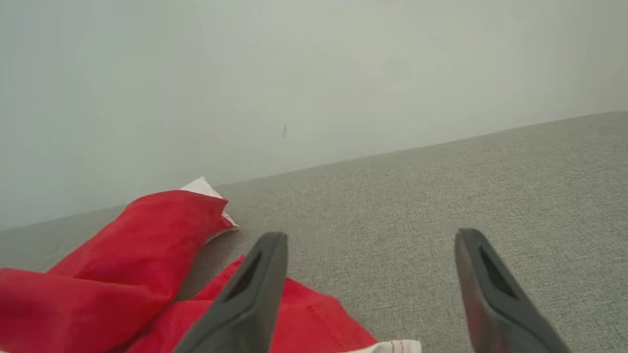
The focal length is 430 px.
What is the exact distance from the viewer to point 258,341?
85mm

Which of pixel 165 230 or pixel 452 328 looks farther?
pixel 165 230

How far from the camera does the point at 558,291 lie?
0.20 m

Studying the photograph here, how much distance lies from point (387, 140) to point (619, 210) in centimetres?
35.1

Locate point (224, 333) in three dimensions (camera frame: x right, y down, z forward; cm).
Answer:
(-1.6, 2.8, 7.8)

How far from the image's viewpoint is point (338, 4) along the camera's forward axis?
0.52 m

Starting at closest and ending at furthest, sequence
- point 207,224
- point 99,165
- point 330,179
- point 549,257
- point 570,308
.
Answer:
point 570,308 < point 549,257 < point 207,224 < point 330,179 < point 99,165

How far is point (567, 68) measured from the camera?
50.8 centimetres

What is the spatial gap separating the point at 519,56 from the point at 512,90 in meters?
0.04

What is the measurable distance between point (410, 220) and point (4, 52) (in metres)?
0.56

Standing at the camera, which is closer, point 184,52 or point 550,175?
point 550,175

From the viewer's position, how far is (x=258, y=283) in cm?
9.0

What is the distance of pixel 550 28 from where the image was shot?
1.616 feet

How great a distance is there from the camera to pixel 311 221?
32.7cm

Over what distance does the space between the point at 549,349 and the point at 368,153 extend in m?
0.53

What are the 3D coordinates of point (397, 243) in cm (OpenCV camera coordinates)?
(5.6, 4.4, 27.5)

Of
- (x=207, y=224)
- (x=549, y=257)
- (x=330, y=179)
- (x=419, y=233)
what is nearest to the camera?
(x=549, y=257)

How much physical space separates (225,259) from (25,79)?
449 millimetres

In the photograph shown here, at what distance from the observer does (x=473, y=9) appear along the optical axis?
1.632 ft

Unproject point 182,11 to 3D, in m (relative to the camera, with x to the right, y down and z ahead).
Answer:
(-0.153, -0.195, 0.538)

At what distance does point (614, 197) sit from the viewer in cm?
26.1

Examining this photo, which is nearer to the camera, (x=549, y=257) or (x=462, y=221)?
(x=549, y=257)

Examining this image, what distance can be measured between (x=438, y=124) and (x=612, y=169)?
28.0cm
